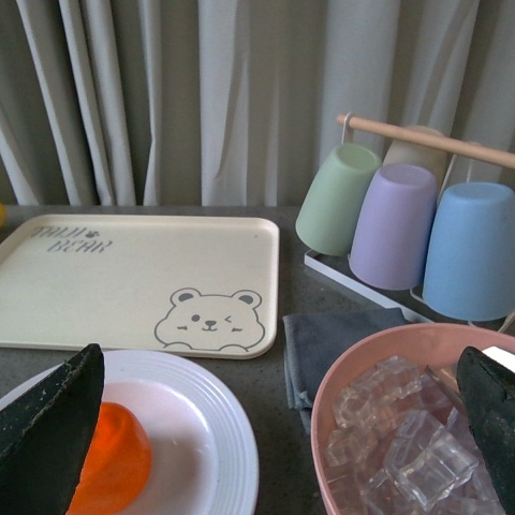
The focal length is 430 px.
[request] Is the gripper going to be short of the orange even after moving 20 cm in the direction it points?
(1) No (2) Yes
[reply] 1
[request] how far left-right is the plate located at (206, 472) relative to the hand
(1) right by 3.6 cm (2) left by 3.6 cm
[reply] 2
[request] Please say if the orange is on the left or right of the tool.
(1) right (2) left
[reply] 2
[request] Estimate how far from the lens the plate located at (206, 472) is.
(1) 9.1 cm (2) 16.6 cm (3) 5.0 cm (4) 30.3 cm
[reply] 4
